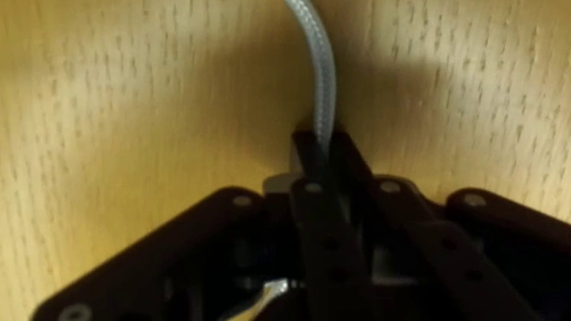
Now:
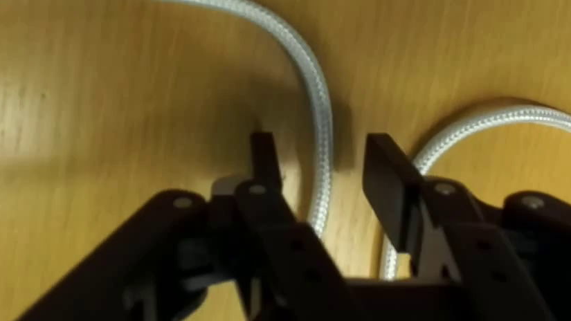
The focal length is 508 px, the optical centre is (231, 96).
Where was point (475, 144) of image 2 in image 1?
out of view
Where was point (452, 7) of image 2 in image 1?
out of view
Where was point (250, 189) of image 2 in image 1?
on the gripper
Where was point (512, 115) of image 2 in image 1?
out of view
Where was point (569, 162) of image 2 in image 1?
out of view
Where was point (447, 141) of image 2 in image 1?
out of view
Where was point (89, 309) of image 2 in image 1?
on the gripper
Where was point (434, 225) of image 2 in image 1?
on the gripper
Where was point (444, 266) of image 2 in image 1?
on the gripper
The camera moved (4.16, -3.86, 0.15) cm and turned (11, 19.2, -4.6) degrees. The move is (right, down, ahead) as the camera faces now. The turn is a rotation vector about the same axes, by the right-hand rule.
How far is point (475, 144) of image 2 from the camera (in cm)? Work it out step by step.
In image 1: out of view, so can't triangulate
Estimated depth ≈ 19.2 cm
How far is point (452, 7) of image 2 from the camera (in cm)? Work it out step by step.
In image 1: out of view, so can't triangulate
Estimated depth ≈ 18.0 cm
